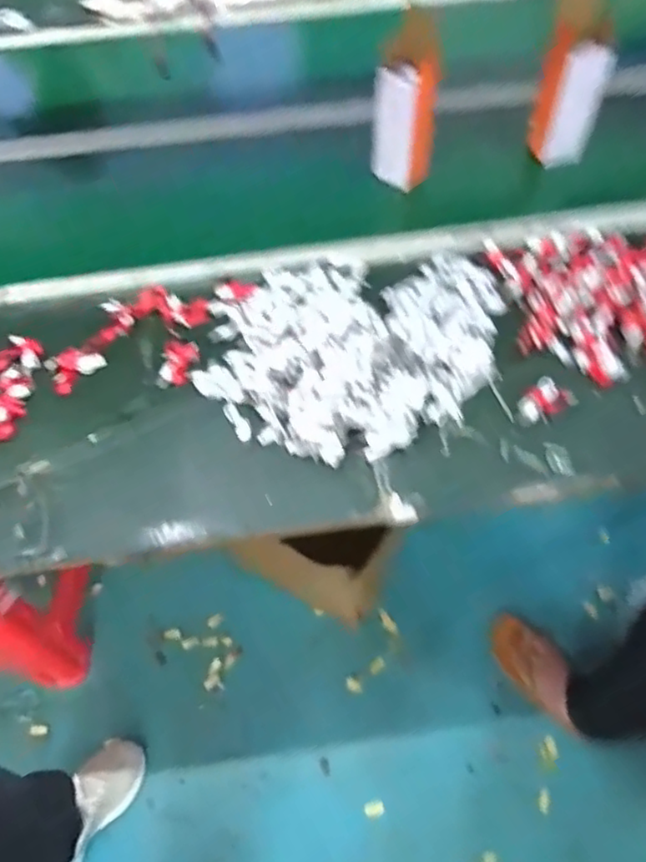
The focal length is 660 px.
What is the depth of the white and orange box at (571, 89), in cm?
99.1
